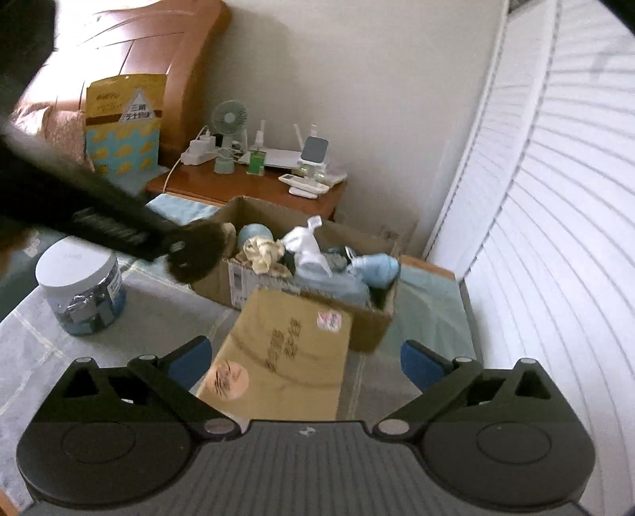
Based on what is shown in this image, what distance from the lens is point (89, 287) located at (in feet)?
0.731

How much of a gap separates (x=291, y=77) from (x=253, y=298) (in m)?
0.846

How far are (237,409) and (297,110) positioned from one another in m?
0.922

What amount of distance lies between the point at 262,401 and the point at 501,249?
389mm

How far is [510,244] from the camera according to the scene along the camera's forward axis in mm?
346

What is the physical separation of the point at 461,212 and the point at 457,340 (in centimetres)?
48.3

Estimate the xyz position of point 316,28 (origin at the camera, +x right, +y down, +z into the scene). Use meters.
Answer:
(0.023, -0.765, 0.687)

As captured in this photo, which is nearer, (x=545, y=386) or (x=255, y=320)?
(x=545, y=386)

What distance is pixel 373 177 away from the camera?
921mm

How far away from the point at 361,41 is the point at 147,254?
93.4cm

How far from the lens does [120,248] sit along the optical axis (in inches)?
3.66

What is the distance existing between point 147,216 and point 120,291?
23.3 cm

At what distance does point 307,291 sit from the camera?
27.0 cm

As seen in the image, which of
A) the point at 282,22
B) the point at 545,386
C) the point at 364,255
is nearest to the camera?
the point at 545,386

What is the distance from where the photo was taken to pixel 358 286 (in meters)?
0.309

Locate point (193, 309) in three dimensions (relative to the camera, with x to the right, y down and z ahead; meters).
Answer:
(-0.127, 0.040, 0.308)

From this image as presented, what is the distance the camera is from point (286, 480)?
0.130 ft

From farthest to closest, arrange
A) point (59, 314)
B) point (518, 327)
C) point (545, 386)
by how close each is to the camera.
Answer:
point (518, 327) → point (59, 314) → point (545, 386)

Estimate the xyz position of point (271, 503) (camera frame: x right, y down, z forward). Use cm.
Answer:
(-0.6, 3.4, 3.4)

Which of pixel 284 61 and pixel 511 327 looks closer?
pixel 511 327

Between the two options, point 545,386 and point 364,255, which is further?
point 364,255

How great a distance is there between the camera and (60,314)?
0.224 metres

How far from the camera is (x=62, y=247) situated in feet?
0.792
